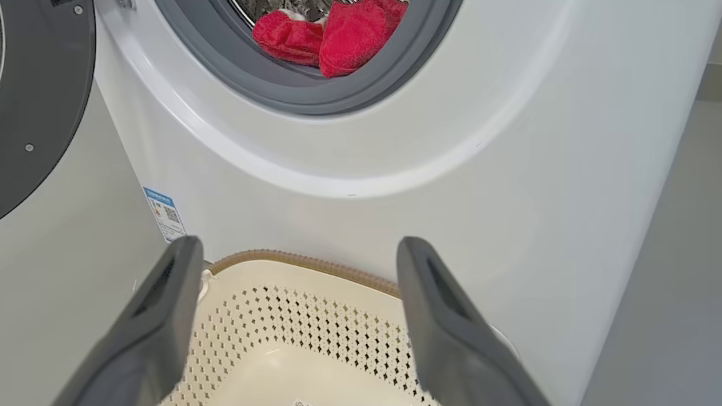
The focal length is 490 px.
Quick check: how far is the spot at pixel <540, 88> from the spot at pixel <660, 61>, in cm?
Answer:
6.0
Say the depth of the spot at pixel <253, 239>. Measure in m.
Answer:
0.569
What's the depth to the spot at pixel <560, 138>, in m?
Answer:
0.321
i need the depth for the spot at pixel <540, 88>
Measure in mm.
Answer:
308
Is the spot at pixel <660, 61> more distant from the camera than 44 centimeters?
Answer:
no
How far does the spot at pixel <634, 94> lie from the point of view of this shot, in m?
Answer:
0.286
